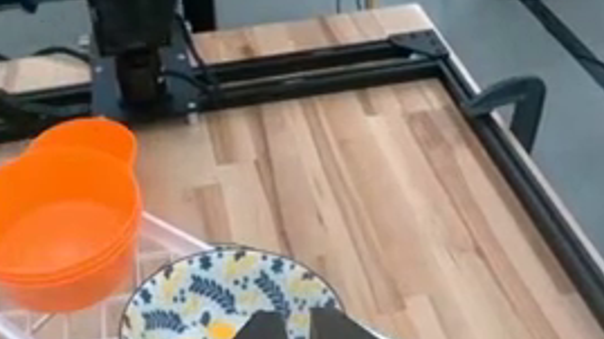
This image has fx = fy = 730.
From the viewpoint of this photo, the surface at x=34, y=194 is 20.0 inches away.
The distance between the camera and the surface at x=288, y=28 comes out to 40.2 inches.
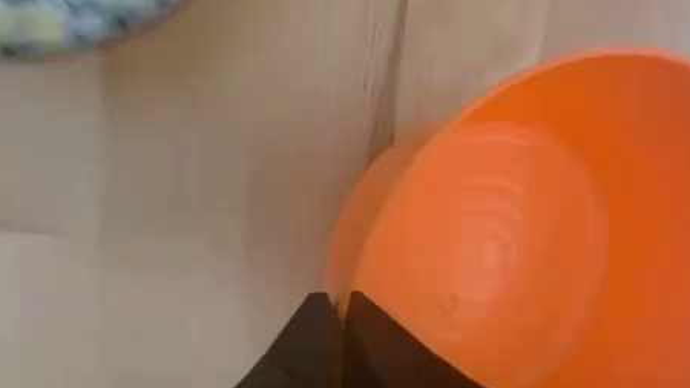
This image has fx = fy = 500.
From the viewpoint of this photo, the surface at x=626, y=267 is 6.5 inches away.
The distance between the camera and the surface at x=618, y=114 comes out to 5.7 inches.
